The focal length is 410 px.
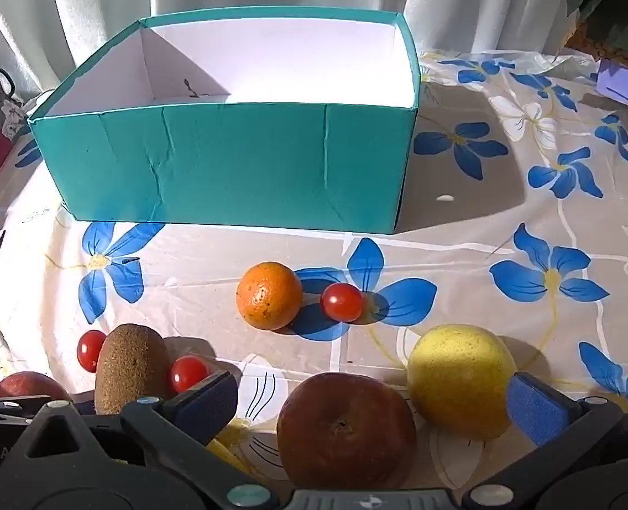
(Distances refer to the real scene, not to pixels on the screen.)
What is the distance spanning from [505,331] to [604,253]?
14.1 cm

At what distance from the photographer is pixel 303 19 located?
1.210 feet

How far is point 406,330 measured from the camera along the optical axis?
0.849 feet

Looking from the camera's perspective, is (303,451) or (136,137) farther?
(136,137)

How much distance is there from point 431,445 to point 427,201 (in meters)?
0.20

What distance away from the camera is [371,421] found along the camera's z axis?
16.9cm

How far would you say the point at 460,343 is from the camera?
0.659 ft

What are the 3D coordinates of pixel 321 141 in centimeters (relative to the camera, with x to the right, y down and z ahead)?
(0.4, -7.0, 24.9)

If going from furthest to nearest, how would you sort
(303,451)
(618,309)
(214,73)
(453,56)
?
1. (453,56)
2. (214,73)
3. (618,309)
4. (303,451)

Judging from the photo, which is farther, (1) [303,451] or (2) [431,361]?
(2) [431,361]

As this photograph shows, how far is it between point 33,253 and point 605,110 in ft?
2.37

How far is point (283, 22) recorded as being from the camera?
374 millimetres

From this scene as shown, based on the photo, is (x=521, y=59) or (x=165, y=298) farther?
(x=521, y=59)

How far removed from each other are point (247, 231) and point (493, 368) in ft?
0.67

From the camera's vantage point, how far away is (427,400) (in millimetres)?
199

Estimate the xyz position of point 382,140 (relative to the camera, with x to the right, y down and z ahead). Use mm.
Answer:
(41, -71, 244)

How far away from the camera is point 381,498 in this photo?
0.162ft

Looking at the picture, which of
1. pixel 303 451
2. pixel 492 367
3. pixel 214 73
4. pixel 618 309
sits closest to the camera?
pixel 303 451

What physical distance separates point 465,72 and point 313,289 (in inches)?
15.61

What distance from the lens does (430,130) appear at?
0.40 m

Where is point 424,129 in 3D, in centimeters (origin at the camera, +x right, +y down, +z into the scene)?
(11.2, -13.2, 40.3)

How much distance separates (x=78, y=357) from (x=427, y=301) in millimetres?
237

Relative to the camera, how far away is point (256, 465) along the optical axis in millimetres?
207
